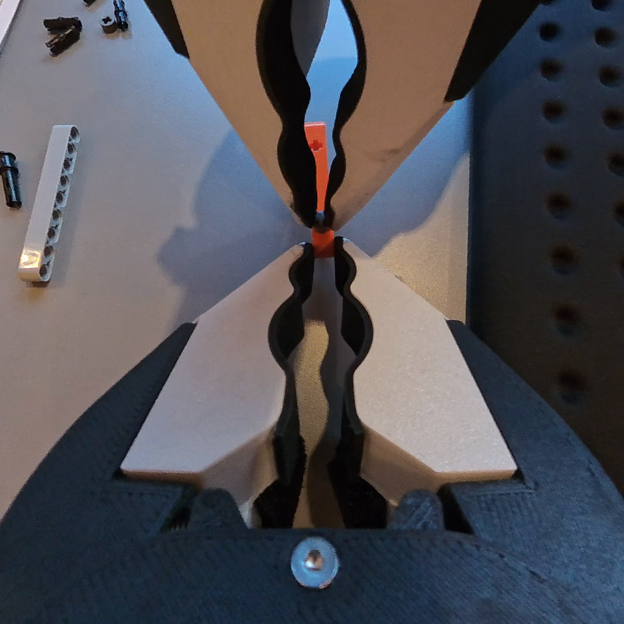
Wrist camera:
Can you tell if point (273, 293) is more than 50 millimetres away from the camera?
Yes

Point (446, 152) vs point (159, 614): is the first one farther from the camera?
Yes

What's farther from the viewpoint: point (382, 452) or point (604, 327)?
Point (604, 327)

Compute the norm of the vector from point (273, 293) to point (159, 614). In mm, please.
Around 69 millimetres

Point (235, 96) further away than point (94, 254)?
No

